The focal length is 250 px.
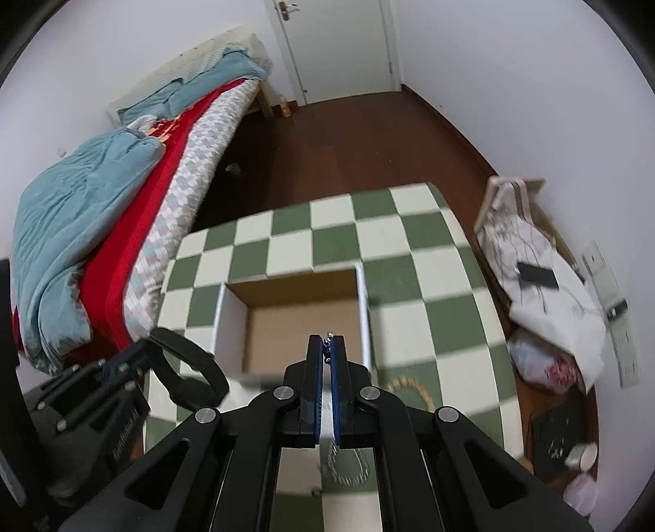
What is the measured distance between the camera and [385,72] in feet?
5.197

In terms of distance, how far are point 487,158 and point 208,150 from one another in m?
1.242

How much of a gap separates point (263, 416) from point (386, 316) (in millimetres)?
275

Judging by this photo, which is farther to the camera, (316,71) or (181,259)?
(316,71)

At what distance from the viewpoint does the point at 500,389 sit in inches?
9.33

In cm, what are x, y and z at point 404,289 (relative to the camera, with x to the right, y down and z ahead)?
(10.8, 1.6, 33.7)

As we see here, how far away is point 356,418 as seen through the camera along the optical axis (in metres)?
0.072

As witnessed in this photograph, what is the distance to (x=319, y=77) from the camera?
1.632 metres

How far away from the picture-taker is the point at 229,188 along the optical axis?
135.2 cm

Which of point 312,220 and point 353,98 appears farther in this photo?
point 353,98

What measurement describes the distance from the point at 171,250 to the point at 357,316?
18.70 inches

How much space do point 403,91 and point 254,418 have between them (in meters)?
2.485

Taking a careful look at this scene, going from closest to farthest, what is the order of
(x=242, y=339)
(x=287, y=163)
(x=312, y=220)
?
(x=242, y=339)
(x=312, y=220)
(x=287, y=163)

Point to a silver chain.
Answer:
(328, 348)

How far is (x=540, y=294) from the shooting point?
19.38 inches

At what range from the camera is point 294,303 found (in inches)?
14.19

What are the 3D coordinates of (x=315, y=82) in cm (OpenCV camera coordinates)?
(-9.2, -166.2, 166.3)

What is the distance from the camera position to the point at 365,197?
17.47 inches
